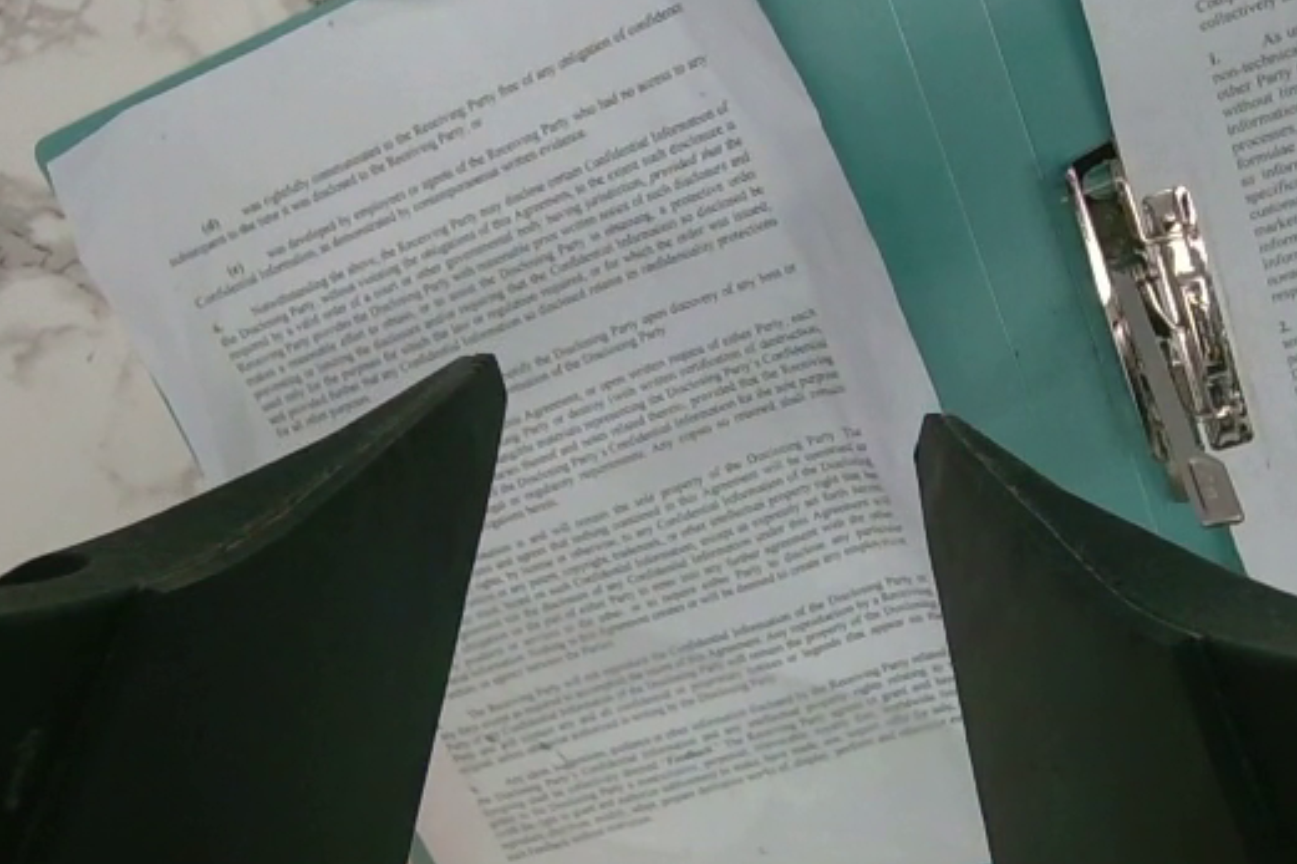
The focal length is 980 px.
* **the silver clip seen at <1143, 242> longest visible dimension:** 9.1 cm.
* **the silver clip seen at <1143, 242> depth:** 23.8 cm.
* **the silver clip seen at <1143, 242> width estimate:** 2.7 cm.
